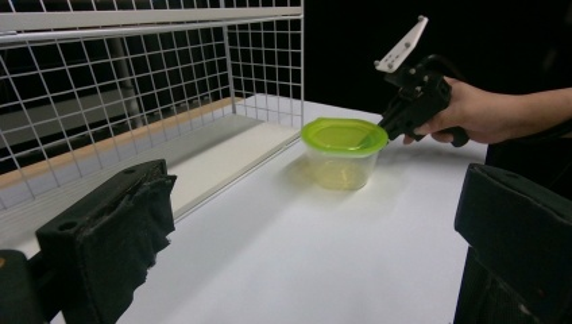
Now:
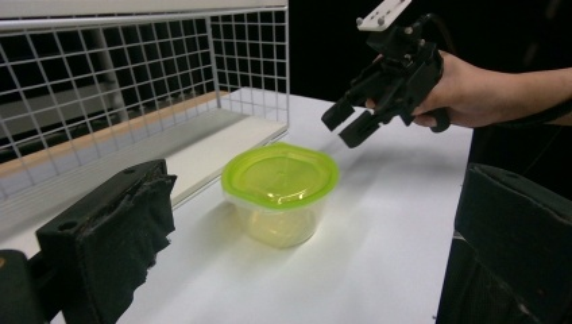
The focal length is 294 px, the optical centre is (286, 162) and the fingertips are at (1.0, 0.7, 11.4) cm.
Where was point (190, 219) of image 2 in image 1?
[204, 223]
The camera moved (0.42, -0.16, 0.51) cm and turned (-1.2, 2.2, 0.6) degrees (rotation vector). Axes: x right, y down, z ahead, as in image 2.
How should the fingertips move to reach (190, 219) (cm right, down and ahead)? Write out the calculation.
Same point in image 1: (204, 223)
Lens distortion: small
Without the rotation = (204, 223) rotated by (1.2, -2.2, -0.6) degrees = (193, 218)
Parallax in x = 193 − 190 = 3 px, too small to triangulate
Depth ≈ 30.6 cm
Right of the camera = (x − centre x) × depth ÷ focal length = (190 − 286) × 30.6 ÷ 294 = -10.0 cm
Down from the camera = (y − centre y) × depth ÷ focal length = (219 − 162) × 30.6 ÷ 294 = 5.9 cm
Offset = (right, down, depth) − fingertips = (-10.0, 5.9, 30.6) − (1.0, 0.7, 11.4) = (-11.0, 5.2, 19.2) cm
Would the fingertips close on that exact spot? no
